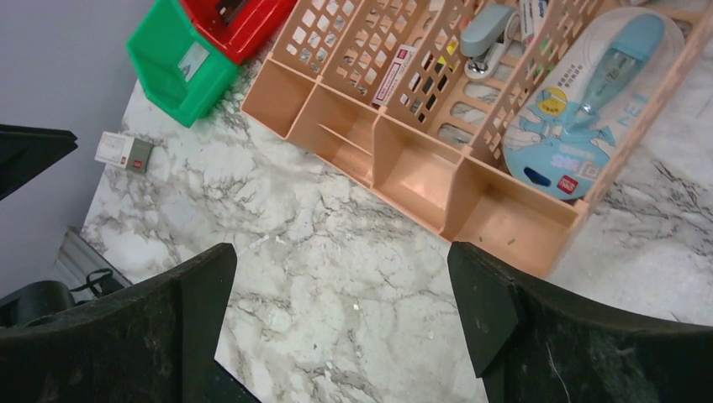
> Answer this for the image: the spot at pixel (655, 146) closer to the camera than the spot at pixel (257, 260)? (Y/N)
Y
> What's the distance between the spot at pixel (100, 128) and the spot at pixel (257, 260) in centimetres? A rough figure will do.
51
> closer one? the spot at pixel (283, 37) / the spot at pixel (108, 275)
spot at pixel (283, 37)
> Less than 90 centimetres from the camera: is that where the spot at pixel (293, 374) is? (Y/N)
Y
> At what distance from the camera does the spot at pixel (625, 199) appear in centimetres? A rough figure will do.
27
> What distance is the spot at pixel (100, 128) from the camera at in centimetres? A rough figure will do.
71
> If you stretched a string from the spot at pixel (655, 146) straight to the spot at pixel (625, 199), how long would it be in centimetres? A rough figure will do.
4
